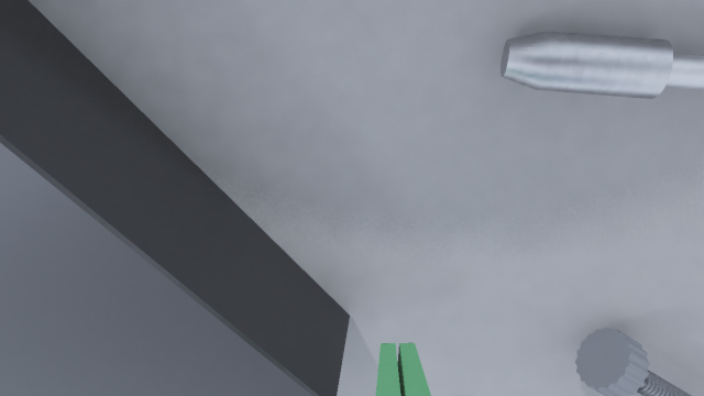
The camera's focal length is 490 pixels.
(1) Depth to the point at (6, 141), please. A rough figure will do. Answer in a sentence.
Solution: The point at (6, 141) sits 9 cm from the camera.
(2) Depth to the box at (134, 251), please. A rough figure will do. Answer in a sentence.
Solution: The box at (134, 251) sits 11 cm from the camera.
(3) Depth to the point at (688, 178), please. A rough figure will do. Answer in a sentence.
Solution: The point at (688, 178) sits 12 cm from the camera.
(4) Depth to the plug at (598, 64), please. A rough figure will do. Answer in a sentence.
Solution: The plug at (598, 64) sits 9 cm from the camera.
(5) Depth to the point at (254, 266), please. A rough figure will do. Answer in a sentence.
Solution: The point at (254, 266) sits 14 cm from the camera.
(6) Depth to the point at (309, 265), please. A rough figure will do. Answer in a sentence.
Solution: The point at (309, 265) sits 15 cm from the camera.
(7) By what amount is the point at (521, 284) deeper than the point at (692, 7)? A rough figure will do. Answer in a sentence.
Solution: How much farther the point at (521, 284) is than the point at (692, 7) from the camera: 5 cm.
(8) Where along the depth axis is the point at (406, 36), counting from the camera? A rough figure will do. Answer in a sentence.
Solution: From the look of it, the point at (406, 36) is 11 cm from the camera.
